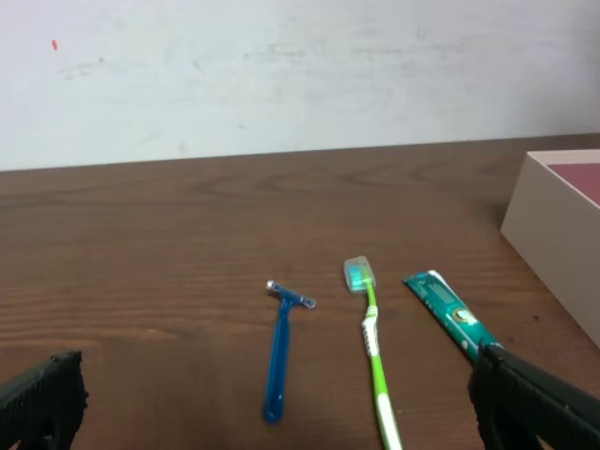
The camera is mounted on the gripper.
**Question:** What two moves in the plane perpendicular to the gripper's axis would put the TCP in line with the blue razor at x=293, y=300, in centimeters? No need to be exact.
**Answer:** Right by 2cm, down by 14cm.

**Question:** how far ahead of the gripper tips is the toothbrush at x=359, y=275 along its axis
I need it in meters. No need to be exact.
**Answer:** 0.23m.

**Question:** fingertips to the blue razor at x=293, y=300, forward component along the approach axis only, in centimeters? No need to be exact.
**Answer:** 21cm.

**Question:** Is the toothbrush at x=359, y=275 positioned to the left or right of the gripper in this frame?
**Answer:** Right.

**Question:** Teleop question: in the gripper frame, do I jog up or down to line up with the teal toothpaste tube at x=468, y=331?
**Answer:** Down.

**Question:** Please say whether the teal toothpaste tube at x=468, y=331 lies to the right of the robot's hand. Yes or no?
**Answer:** Yes.

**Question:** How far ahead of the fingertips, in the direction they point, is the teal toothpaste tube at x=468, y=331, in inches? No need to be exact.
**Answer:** 6in.

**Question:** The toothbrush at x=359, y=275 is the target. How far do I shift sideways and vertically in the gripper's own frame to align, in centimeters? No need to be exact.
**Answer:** Right by 8cm, down by 12cm.

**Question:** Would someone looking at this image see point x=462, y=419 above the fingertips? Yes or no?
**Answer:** No.

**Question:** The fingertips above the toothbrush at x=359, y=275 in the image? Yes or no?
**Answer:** No.

